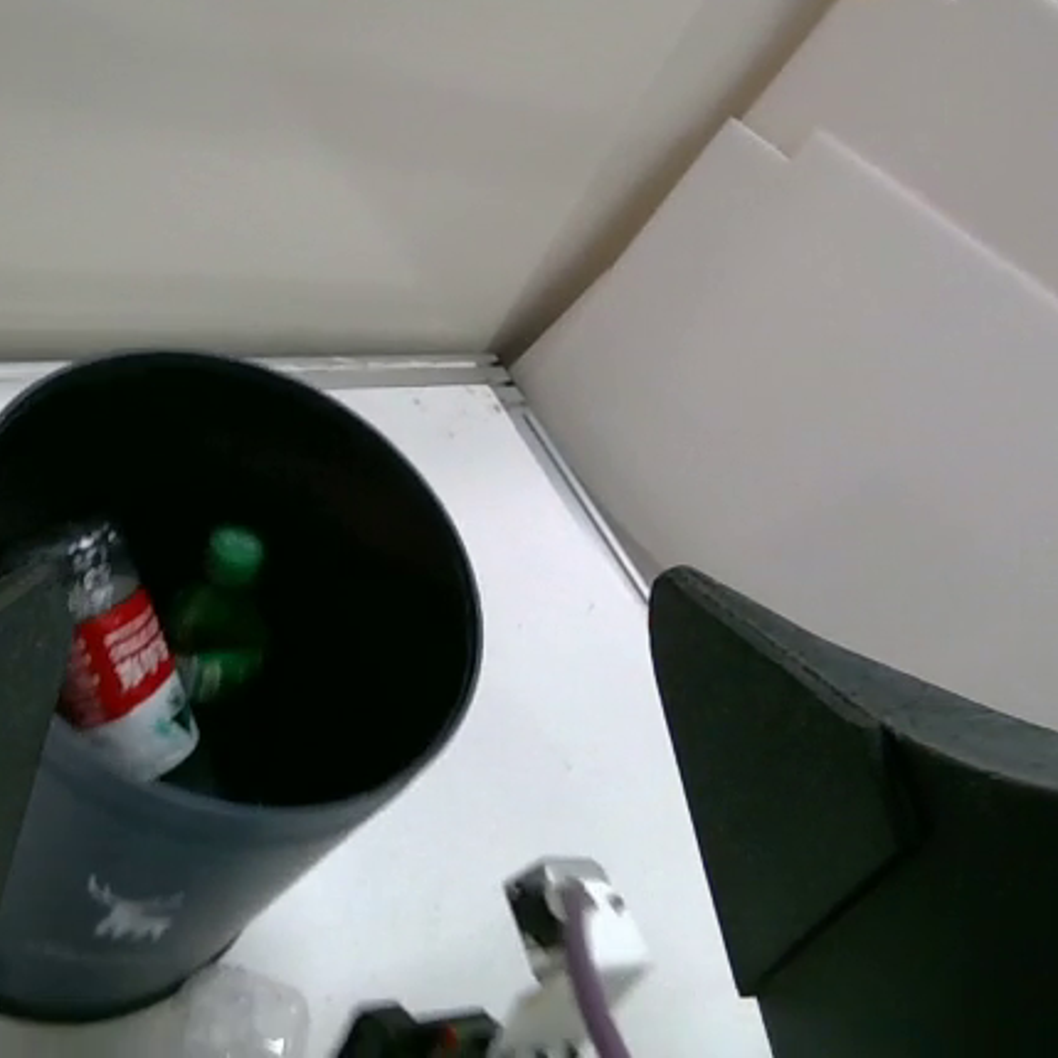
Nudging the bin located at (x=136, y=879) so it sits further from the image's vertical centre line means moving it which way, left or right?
Left
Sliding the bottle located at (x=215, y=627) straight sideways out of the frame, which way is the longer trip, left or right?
Right
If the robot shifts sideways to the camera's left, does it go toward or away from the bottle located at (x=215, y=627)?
Toward
